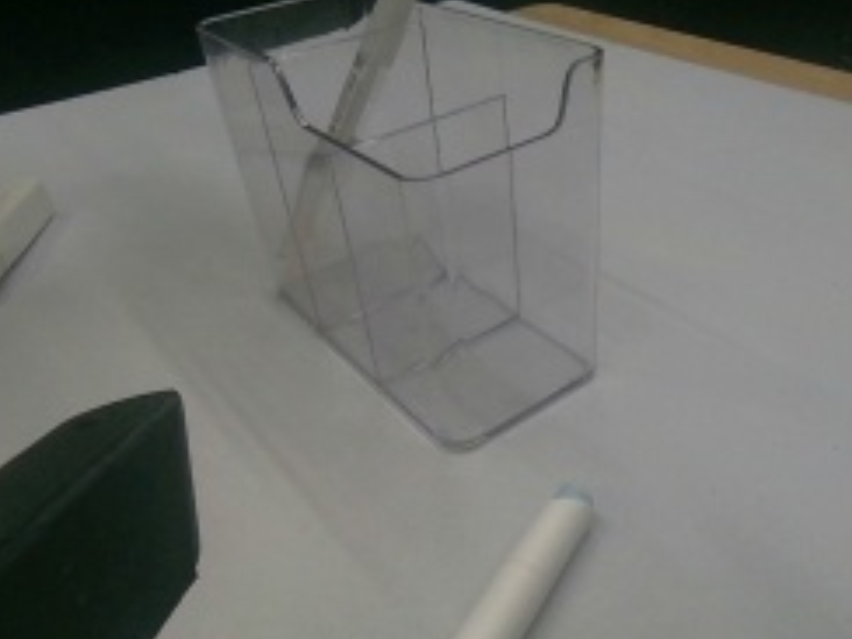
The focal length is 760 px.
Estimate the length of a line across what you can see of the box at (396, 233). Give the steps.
Physical size ≈ 11.8 cm
Edge pixels: (393, 398), (401, 28)
Size in pixels = √((401 − 393)² + (398 − 28)²) = 370 px
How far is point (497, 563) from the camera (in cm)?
19.2
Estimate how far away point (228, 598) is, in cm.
18.9
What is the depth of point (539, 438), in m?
0.23
